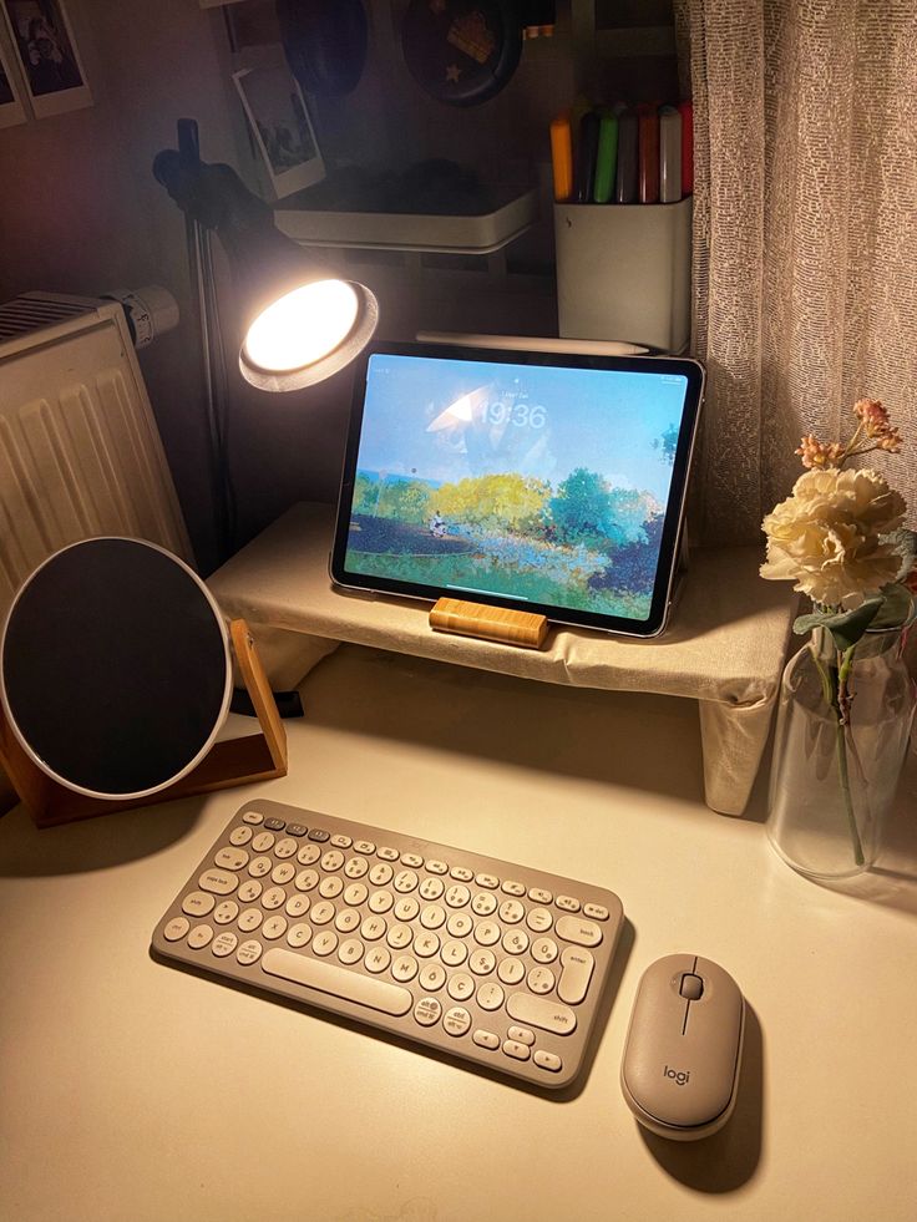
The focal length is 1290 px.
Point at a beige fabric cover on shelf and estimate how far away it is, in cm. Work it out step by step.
Location: (672, 664)
Edges: (213, 574), (776, 679)
Apparent span = sqrt((776 - 213)^2 + (679 - 574)^2) = 573 px
Actual span ≈ 39.5 cm
Distance = focal length * actual span / apparent span = 1290 * 39.5 / 573 = 88.9 cm
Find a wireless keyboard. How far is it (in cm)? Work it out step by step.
Location: (403, 936)
Edges: (190, 880), (601, 992)
Apparent span = sqrt((601 - 190)^2 + (992 - 880)^2) = 426 px
Actual span ≈ 27.0 cm
Distance = focal length * actual span / apparent span = 1290 * 27.0 / 426 = 81.8 cm
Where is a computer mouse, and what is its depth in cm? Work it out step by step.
Location: (683, 1046)
Edges: (675, 1139), (690, 954)
Apparent span = sqrt((690 - 675)^2 + (1139 - 954)^2) = 186 px
Actual span ≈ 10.5 cm
Distance = focal length * actual span / apparent span = 1290 * 10.5 / 186 = 72.8 cm
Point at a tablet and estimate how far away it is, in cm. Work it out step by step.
Location: (518, 480)
Edges: (344, 470), (683, 490)
Apparent span = sqrt((683 - 344)^2 + (490 - 470)^2) = 340 px
Actual span ≈ 23.9 cm
Distance = focal length * actual span / apparent span = 1290 * 23.9 / 340 = 90.7 cm
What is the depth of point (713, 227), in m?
0.84
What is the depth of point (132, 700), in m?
0.92
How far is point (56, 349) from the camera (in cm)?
92.3
